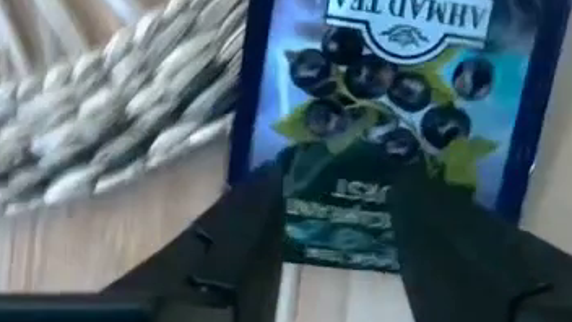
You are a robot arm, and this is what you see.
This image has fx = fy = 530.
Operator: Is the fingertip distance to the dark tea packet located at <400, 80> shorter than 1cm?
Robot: No.
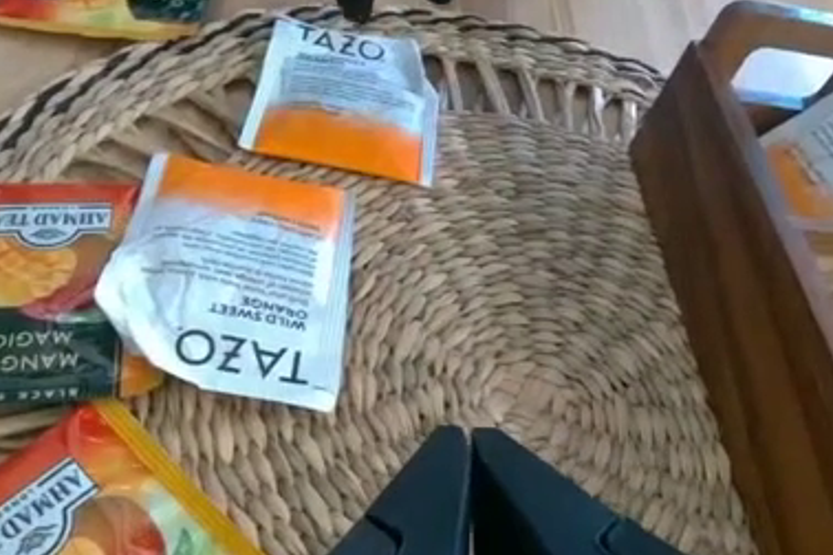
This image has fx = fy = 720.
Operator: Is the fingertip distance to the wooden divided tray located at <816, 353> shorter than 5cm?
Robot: No.
